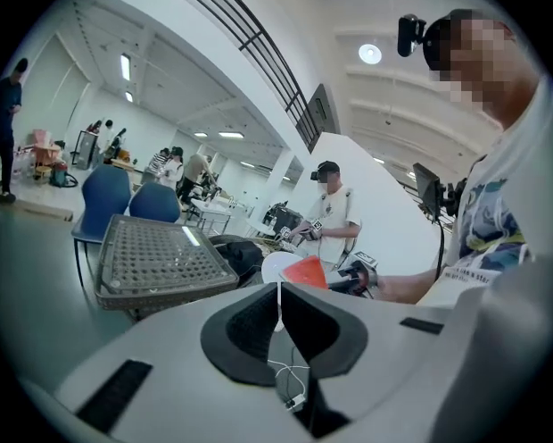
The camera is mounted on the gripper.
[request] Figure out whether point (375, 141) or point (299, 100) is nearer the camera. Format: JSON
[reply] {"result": "point (299, 100)"}
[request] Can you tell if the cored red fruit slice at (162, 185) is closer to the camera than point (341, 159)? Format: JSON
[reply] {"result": null}
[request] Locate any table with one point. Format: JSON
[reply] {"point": [158, 258]}
